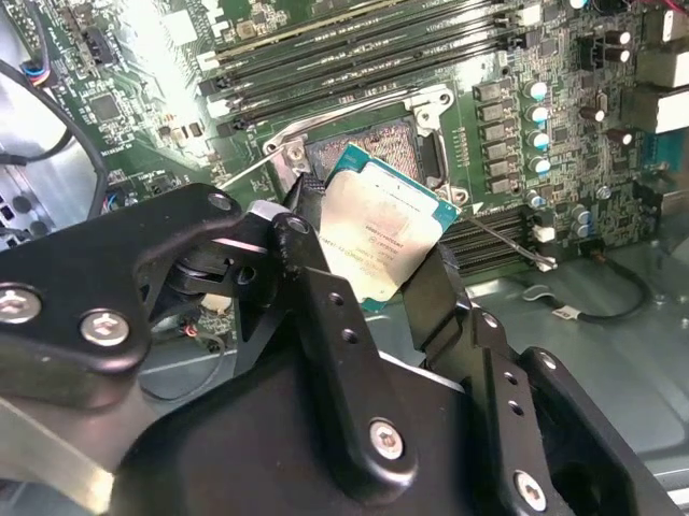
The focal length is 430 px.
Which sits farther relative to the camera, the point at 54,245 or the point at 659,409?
the point at 659,409

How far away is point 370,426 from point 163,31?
21.2 cm

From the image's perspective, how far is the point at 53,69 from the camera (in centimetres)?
20.9

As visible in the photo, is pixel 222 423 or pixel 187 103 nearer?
pixel 222 423

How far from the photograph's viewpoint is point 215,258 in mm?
105

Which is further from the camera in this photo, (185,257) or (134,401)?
(185,257)

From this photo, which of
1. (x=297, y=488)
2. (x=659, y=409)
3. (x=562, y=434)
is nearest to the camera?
(x=297, y=488)

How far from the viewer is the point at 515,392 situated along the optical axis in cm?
9.2

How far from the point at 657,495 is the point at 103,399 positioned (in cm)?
10.5

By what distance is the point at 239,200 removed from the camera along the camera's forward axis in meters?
0.24

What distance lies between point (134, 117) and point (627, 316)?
27.8 centimetres

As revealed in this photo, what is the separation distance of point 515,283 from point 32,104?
298mm

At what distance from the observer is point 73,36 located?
7.95 inches

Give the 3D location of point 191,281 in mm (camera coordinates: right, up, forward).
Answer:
(-36, -6, 102)

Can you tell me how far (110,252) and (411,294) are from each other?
10.3cm

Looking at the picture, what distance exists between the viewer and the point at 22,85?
0.20 metres

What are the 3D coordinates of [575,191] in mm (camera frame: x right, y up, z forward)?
(136, 37, 248)

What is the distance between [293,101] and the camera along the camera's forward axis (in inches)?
8.55

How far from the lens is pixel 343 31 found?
20.2cm

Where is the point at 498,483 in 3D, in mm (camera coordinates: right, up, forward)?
(25, -37, 68)

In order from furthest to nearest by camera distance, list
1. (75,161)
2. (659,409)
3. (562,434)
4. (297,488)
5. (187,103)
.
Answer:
1. (75,161)
2. (187,103)
3. (659,409)
4. (562,434)
5. (297,488)

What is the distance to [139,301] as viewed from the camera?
0.07m
